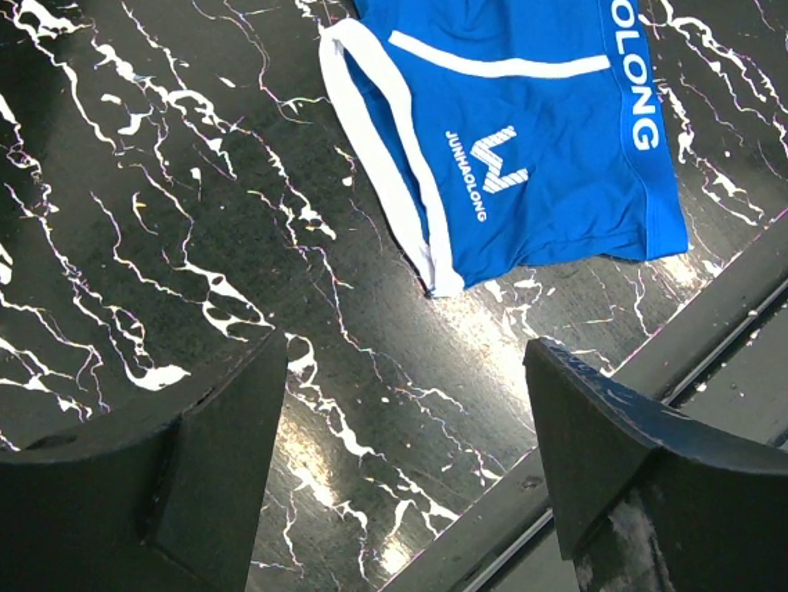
Question: Is the gap between the fingertips and the underwear smaller than 10 cm? Write 1 for yes and 0 for no.
Answer: 0

